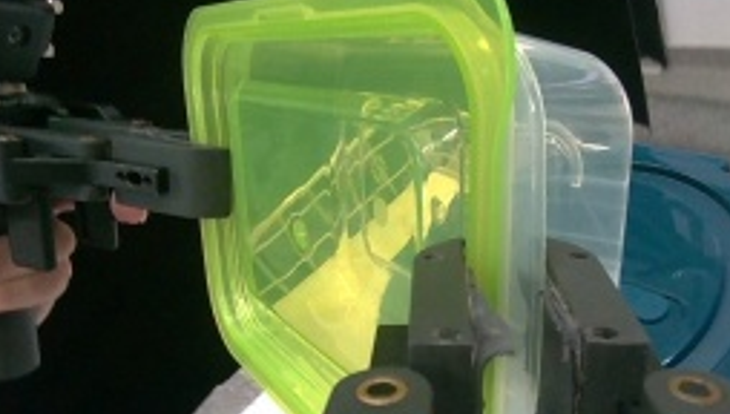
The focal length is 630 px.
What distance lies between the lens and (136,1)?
3.652 feet

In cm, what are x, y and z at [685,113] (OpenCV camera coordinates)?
(95.9, -28.3, 178.7)

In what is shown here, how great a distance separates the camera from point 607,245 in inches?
5.86

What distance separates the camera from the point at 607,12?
135.7cm

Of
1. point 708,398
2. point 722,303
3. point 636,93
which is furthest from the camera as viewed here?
point 636,93

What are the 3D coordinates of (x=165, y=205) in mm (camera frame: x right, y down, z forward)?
(-65, 0, 218)

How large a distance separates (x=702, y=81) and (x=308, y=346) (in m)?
1.991

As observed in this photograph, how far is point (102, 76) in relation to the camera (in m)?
1.120

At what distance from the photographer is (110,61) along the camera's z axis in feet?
3.678

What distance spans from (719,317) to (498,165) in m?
0.130

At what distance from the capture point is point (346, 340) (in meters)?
0.215

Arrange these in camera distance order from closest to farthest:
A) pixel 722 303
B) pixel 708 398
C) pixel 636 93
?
pixel 708 398
pixel 722 303
pixel 636 93

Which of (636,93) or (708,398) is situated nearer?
(708,398)

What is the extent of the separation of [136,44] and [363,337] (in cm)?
105.1

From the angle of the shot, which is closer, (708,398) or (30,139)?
(708,398)

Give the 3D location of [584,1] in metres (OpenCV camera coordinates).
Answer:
(0.494, -0.460, 1.381)

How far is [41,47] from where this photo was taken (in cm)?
27.3

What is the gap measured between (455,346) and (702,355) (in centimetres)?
13.6

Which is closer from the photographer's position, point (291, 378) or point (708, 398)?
point (708, 398)

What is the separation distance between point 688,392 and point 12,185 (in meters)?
0.203

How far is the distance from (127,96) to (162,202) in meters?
1.011

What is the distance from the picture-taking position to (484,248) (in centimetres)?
10.1

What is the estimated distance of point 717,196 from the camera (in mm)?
214
